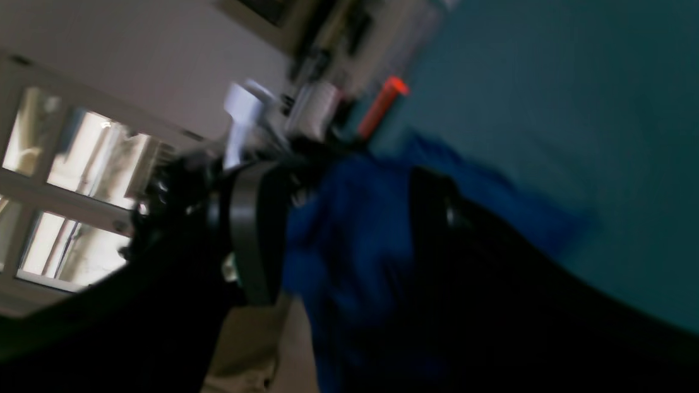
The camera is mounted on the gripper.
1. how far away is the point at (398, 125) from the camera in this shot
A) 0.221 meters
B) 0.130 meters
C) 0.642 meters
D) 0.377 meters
D
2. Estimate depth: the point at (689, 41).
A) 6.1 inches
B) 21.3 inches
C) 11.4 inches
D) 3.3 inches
A
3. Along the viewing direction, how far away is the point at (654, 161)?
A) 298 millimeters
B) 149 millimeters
B
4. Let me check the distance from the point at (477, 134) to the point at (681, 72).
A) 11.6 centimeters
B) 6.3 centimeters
A
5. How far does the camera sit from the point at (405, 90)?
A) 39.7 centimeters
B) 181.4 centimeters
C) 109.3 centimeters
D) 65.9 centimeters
A
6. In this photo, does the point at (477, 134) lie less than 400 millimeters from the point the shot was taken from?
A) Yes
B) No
A
